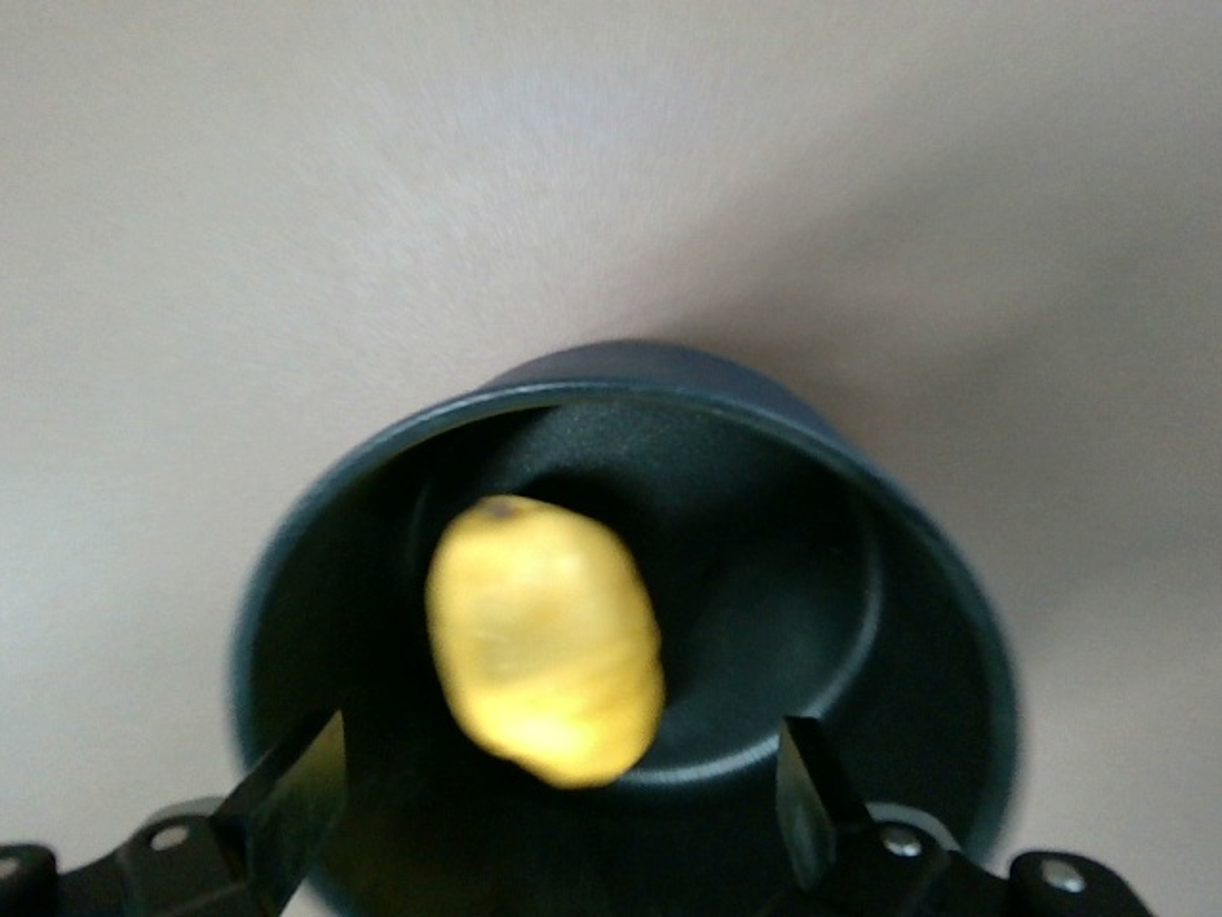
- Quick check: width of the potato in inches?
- Somewhere near 2.4 inches.
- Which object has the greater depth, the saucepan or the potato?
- I'd go with the saucepan.
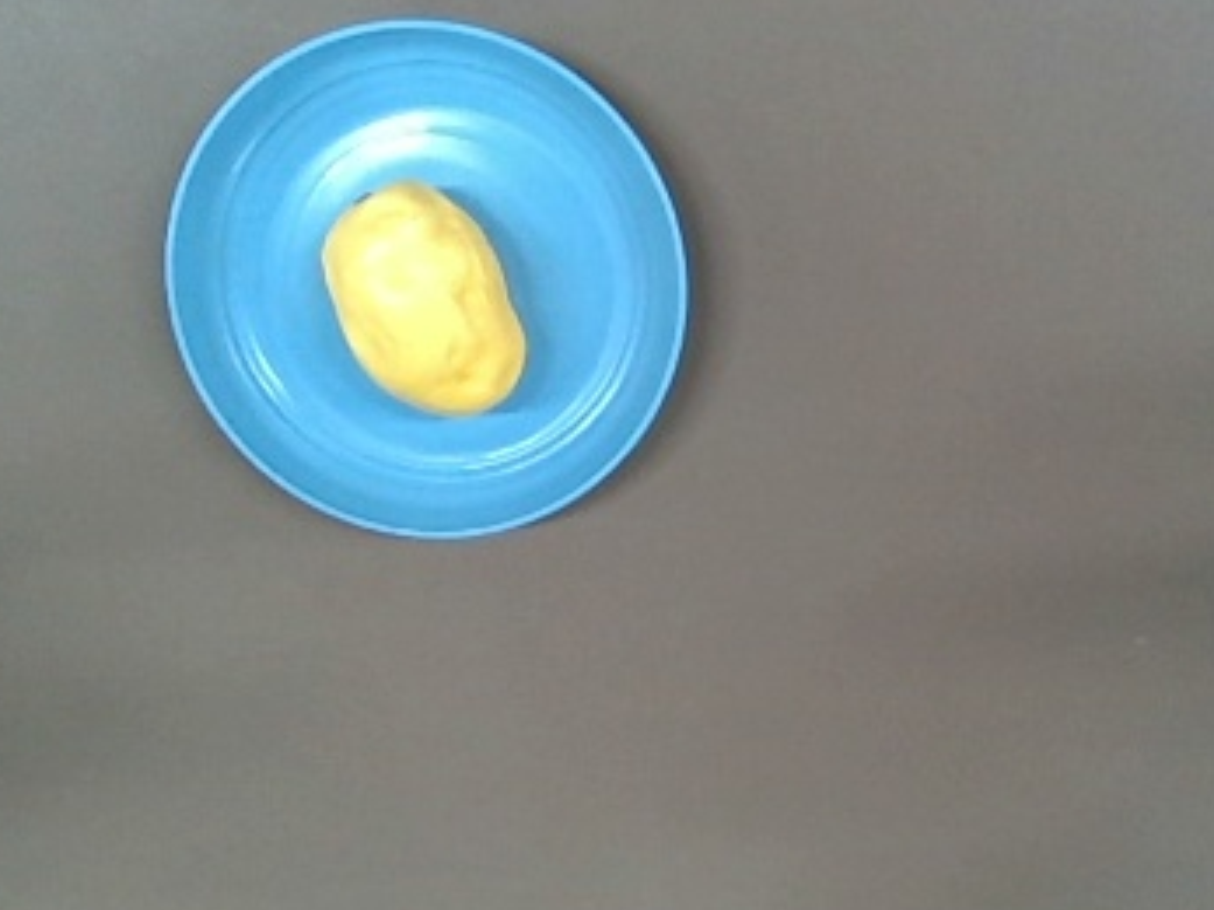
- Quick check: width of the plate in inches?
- Somewhere near 8.0 inches.
